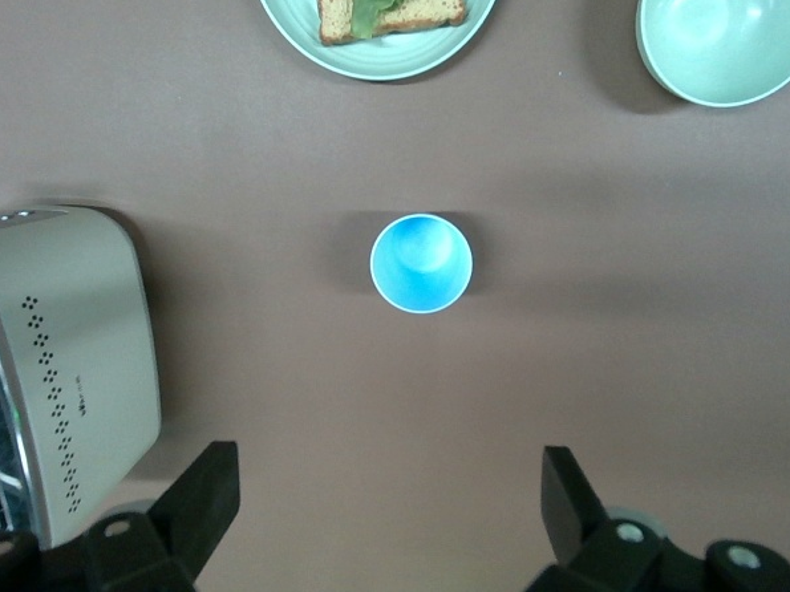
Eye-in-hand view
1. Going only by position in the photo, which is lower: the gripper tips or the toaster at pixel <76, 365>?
The gripper tips.
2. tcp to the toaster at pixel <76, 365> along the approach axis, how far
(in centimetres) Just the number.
20.7
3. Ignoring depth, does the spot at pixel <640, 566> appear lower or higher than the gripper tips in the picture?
Lower.
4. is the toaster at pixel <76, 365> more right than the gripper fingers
No.
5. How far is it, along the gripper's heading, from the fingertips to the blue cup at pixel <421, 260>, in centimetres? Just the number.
31.0
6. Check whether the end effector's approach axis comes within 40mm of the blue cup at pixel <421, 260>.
No.
